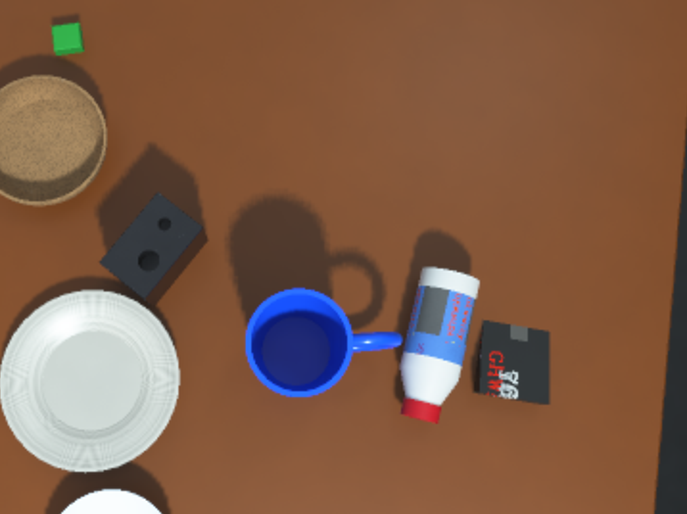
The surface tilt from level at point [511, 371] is 25°.
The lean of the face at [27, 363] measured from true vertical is 68°.
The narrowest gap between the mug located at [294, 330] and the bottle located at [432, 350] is 0.014 meters.
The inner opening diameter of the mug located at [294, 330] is 0.069 meters.
